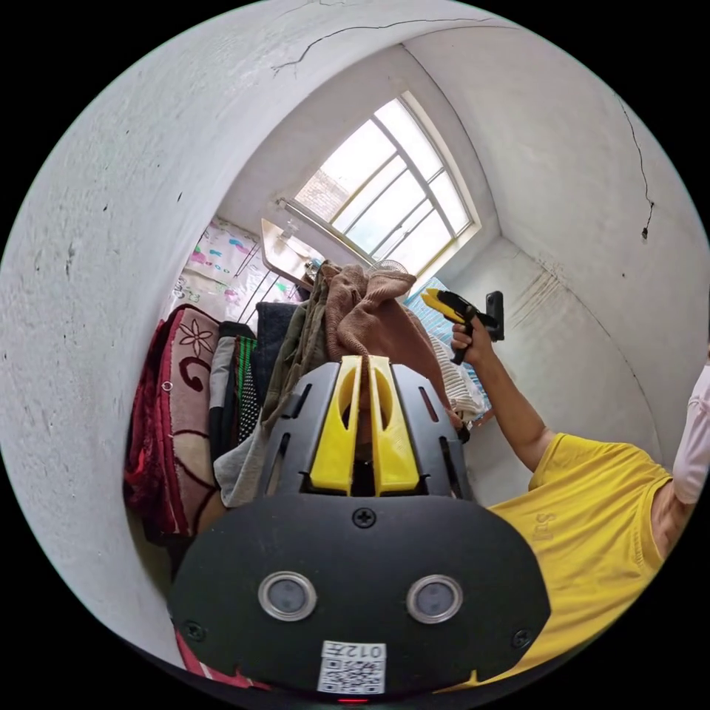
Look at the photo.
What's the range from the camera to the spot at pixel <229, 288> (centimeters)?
About 96.6 cm.

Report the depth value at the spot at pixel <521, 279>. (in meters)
It's about 2.410 m away.

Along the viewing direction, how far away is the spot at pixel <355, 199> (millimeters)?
It's about 1955 mm away.

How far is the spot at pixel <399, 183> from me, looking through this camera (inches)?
Roughly 75.7 in.

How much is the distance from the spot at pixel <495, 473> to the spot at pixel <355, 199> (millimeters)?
That's roughly 3960 mm.

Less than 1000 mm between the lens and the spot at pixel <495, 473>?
No

